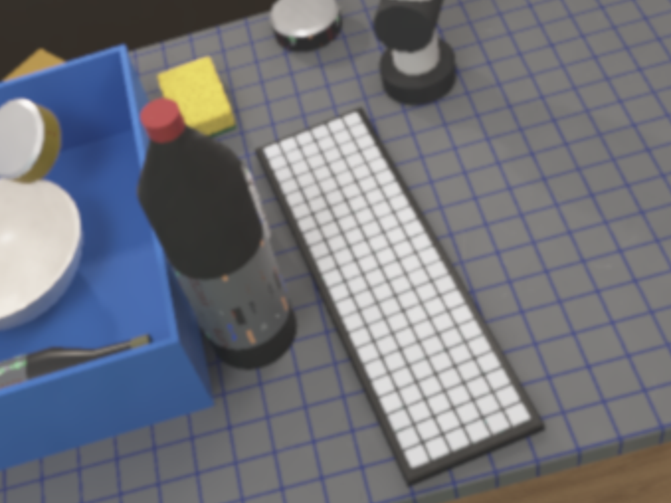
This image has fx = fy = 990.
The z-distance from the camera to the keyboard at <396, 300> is 961 millimetres.
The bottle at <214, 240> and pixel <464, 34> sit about 522 millimetres from each other.
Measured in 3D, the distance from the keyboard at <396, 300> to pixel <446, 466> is 177 millimetres.
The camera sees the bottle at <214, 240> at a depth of 795 millimetres.
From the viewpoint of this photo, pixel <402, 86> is 1104 millimetres away.
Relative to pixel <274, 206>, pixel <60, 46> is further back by 584 millimetres.
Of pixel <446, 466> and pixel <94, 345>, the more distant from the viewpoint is pixel <94, 345>.
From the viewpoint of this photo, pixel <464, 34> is 1183 millimetres away.
